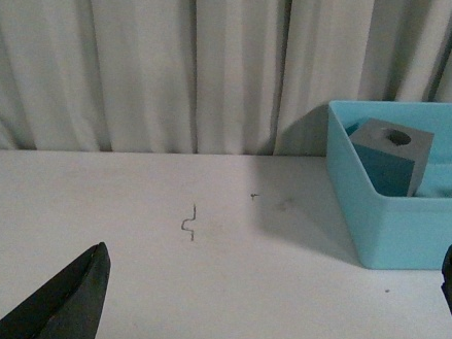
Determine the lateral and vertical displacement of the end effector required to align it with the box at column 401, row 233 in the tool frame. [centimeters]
16.4 to the right, 20.0 down

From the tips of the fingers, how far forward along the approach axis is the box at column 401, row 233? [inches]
9.7

